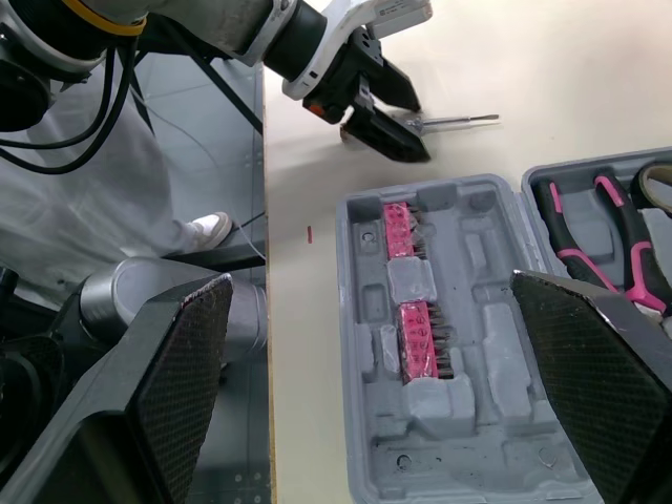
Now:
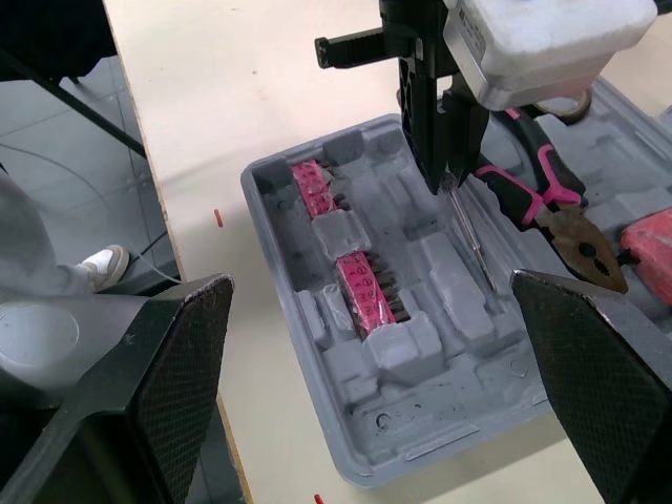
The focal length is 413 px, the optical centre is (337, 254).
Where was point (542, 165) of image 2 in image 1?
[632, 262]
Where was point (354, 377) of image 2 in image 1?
[387, 415]
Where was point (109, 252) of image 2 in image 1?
[216, 218]
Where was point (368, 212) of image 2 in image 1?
[442, 264]
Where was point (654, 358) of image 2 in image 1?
on the gripper
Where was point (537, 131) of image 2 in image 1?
[638, 224]
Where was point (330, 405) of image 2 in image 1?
[358, 433]
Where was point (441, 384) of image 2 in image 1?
[465, 448]
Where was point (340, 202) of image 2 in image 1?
[419, 248]
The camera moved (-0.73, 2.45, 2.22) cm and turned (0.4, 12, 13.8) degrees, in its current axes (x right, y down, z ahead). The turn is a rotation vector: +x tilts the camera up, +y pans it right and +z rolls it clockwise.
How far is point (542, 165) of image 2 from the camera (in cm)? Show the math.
Same point in image 1: (632, 262)
Lens distortion: small
Corrected for the turn = (632, 262) rotated by (-0.4, -12, -13.8) degrees = (512, 211)
Disparity in y = 211 − 165 = 46 px
Pixels from centre = 211 − 254 = -43 px
Depth = (focal length × move down − pixels from centre × move ahead) / disparity = (413 × 2.45 − (-43) × 2.22) / 46 = (1011.85 − (-95.46)) / 46 = 1107.31 / 46 = 24.1 cm
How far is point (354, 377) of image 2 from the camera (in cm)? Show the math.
Same point in image 1: (387, 415)
Lens distortion: small
Corrected for the turn = (387, 415) rotated by (-0.4, -12, -13.8) degrees = (338, 410)
Disparity in y = 410 − 377 = 33 px
Pixels from centre = 410 − 254 = 156 px
Depth = (focal length × move down − pixels from centre × move ahead) / disparity = (413 × 2.45 − 156 × 2.22) / 33 = (1011.85 − 346.32) / 33 = 665.53 / 33 = 20.2 cm
